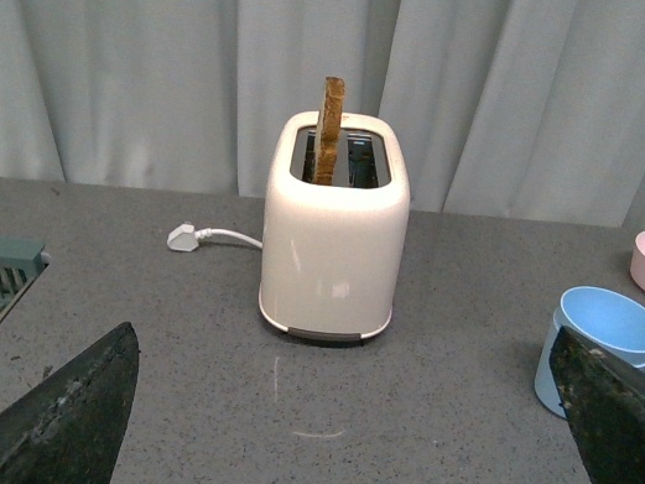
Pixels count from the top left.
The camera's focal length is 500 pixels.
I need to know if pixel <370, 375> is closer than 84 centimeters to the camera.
Yes.
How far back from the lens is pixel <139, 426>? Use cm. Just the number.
39.3
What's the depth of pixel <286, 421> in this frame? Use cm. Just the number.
41.1
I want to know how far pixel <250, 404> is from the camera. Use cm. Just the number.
42.2
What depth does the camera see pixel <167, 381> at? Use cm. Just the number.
43.5
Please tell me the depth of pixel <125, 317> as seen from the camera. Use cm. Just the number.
50.2
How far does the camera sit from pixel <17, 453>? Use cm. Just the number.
6.2
